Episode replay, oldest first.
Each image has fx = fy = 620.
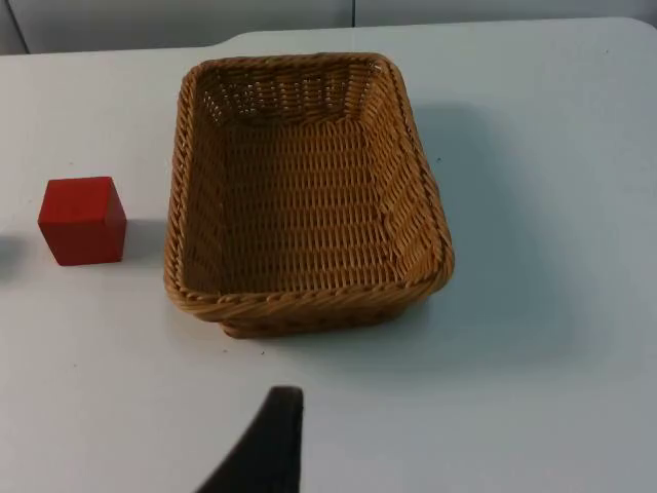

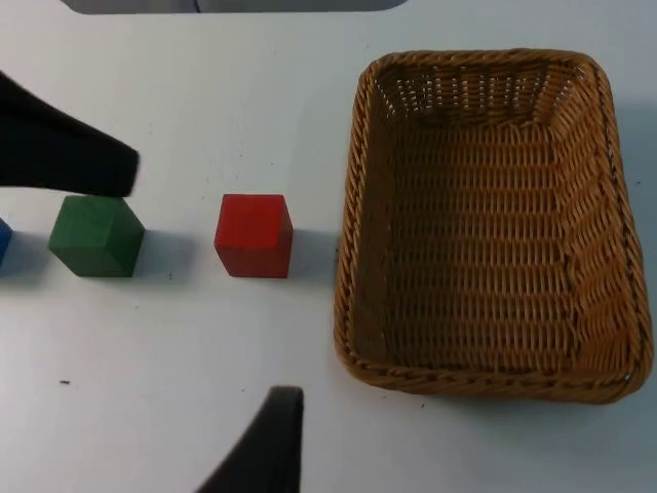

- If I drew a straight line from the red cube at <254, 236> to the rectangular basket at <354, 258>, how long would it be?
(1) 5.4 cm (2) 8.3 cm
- 2
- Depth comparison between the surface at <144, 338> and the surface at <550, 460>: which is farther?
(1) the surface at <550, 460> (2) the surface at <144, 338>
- 2
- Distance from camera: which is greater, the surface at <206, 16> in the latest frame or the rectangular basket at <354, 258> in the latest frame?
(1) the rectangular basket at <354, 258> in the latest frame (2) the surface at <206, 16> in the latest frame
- 2
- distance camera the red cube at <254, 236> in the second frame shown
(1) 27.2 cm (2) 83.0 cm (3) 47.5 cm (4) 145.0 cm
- 3
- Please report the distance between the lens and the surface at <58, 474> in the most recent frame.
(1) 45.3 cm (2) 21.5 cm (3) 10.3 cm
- 1
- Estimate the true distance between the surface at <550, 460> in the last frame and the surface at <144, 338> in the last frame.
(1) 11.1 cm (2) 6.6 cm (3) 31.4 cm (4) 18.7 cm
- 3
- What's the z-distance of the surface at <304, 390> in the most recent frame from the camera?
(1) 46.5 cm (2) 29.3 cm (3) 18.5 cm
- 1
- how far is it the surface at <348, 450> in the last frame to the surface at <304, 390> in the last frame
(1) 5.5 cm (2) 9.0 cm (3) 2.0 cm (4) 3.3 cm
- 1
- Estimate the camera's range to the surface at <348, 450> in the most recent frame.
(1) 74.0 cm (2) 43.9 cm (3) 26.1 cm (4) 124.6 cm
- 2
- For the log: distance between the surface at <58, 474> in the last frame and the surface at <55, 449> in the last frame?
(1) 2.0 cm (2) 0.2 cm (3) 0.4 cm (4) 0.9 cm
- 1
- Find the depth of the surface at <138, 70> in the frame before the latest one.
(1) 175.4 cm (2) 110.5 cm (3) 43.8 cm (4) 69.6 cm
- 4
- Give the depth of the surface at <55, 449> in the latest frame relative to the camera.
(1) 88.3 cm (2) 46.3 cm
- 2
